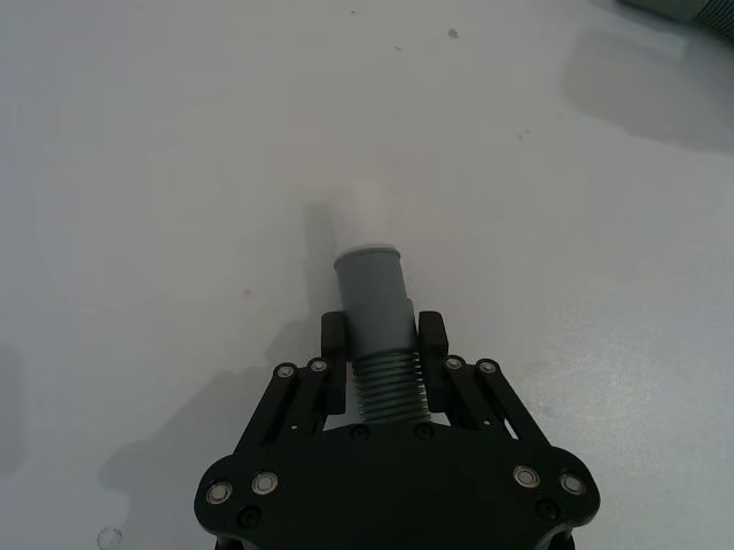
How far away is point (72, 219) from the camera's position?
0.648 feet

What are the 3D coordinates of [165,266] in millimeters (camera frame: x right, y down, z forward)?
(-87, -5, 195)

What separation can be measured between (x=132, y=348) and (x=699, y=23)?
336 millimetres

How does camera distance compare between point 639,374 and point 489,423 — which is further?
point 639,374

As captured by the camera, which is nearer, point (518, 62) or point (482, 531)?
point (482, 531)

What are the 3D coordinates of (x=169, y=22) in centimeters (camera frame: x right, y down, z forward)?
(-10.0, -12.9, 22.6)

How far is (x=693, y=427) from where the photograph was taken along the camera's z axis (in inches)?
7.48

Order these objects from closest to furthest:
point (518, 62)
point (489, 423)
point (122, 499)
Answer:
point (489, 423), point (122, 499), point (518, 62)

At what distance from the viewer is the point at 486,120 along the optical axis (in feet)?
0.736

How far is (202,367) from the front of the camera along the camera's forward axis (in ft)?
0.608

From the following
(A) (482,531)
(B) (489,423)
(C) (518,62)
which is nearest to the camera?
(A) (482,531)

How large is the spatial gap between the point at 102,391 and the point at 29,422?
0.095 feet

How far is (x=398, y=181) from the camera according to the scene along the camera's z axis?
0.212 meters

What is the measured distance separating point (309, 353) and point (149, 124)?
0.132 meters

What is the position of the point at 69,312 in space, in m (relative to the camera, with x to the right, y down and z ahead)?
(-0.124, 0.015, 0.187)

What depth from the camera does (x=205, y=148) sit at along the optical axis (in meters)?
0.210

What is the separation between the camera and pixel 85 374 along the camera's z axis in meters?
0.181

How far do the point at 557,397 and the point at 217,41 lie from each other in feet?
0.763

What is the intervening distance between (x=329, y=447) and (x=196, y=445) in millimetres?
95

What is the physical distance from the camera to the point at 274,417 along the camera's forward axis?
13.3 cm

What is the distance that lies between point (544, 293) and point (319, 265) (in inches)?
3.98

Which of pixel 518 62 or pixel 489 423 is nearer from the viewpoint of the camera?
pixel 489 423

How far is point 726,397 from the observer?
195 mm
